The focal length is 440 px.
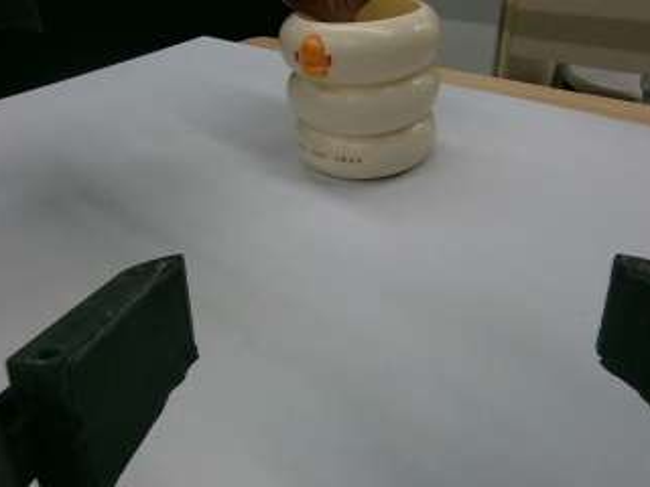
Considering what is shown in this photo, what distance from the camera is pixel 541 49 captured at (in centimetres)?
130.4

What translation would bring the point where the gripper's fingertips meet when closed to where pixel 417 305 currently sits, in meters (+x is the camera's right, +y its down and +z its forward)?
(0.028, 0.023, 0.100)

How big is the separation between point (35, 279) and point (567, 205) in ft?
1.024

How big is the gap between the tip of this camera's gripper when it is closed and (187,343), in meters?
0.051

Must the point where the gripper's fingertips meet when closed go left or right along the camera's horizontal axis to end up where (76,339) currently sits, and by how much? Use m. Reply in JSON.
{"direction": "left", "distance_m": 0.051}

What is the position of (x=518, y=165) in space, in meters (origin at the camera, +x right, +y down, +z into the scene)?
(0.136, -0.055, 0.300)

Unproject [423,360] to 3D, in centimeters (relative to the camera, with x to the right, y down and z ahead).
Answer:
(4.2, 5.0, 18.7)

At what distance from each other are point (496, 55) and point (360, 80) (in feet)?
4.386

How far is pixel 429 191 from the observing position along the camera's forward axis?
28.6 cm

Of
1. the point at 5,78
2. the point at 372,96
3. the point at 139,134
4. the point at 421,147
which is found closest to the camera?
the point at 372,96

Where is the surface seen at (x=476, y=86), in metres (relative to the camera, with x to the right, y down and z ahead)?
(0.161, -0.167, 0.457)

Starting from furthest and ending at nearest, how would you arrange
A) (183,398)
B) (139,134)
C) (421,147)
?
(139,134) → (421,147) → (183,398)

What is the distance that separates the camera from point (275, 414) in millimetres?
175

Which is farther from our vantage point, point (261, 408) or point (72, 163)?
point (72, 163)

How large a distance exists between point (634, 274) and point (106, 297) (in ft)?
0.306

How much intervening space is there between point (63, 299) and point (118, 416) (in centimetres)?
20.3

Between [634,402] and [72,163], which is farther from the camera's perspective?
[72,163]

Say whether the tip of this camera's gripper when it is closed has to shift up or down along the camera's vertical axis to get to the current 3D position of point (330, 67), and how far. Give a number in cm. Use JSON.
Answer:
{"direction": "up", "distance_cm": 10.6}

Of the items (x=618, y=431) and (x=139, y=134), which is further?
(x=139, y=134)

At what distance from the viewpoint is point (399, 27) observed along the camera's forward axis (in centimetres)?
24.4

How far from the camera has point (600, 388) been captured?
167 mm

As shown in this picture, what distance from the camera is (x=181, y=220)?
28.8 cm

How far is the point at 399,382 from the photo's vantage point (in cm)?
18.0

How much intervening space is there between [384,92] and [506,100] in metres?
0.182

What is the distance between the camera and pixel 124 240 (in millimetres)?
277

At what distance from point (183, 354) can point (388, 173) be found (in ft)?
0.749

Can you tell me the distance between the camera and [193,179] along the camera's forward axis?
12.92 inches
